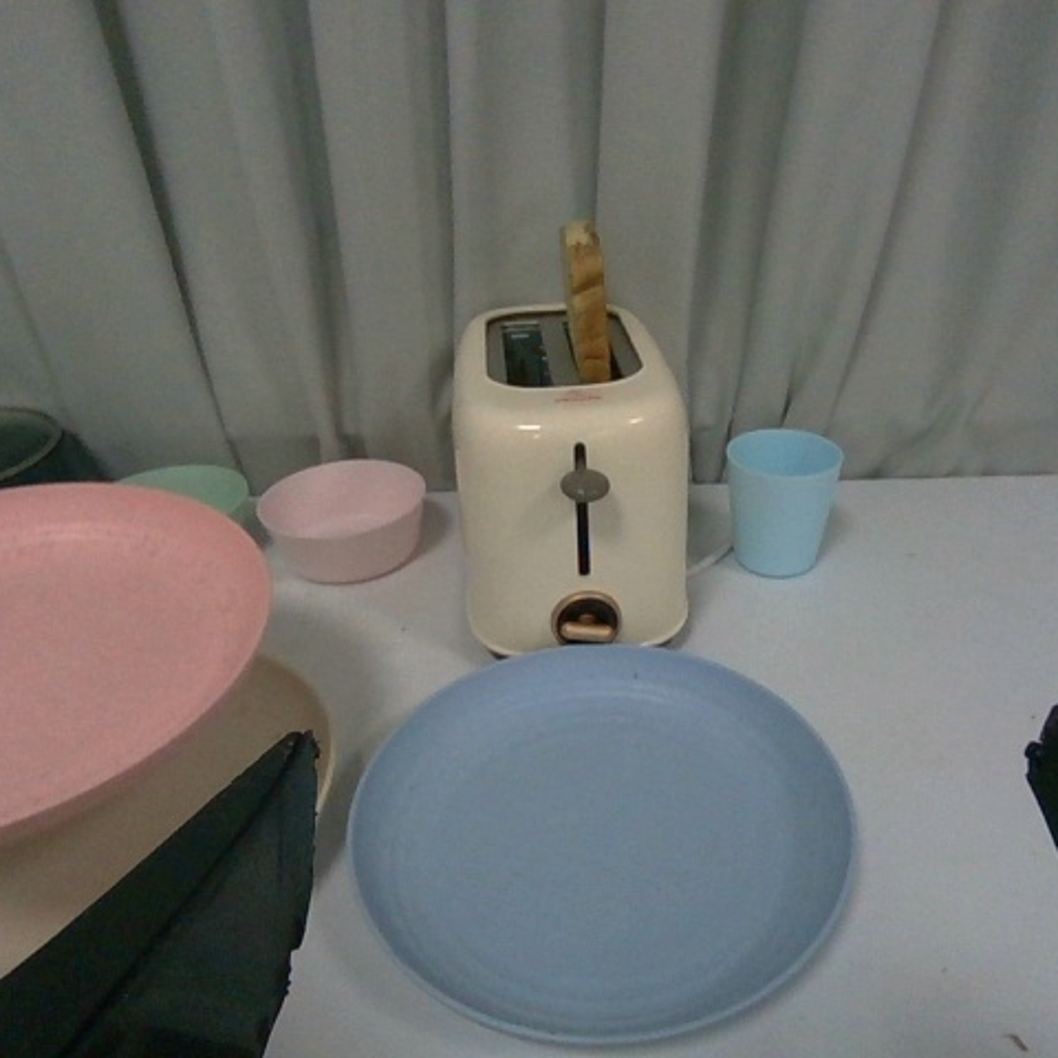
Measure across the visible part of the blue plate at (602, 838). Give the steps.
True size: about 22.1 cm
Edges: (349, 845), (854, 845)
Apparent size = 854 - 349 = 505 px
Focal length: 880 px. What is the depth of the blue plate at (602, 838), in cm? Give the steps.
Depth = focal length * true size / apparent size = 880 * 22.1 / 505 = 38.5 cm
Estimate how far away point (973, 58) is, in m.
0.546
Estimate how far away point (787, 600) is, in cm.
58.3
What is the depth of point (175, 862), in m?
0.075
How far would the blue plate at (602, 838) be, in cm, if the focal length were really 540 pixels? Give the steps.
Depth = focal length * true size / apparent size = 540 * 22.1 / 505 = 23.6 cm
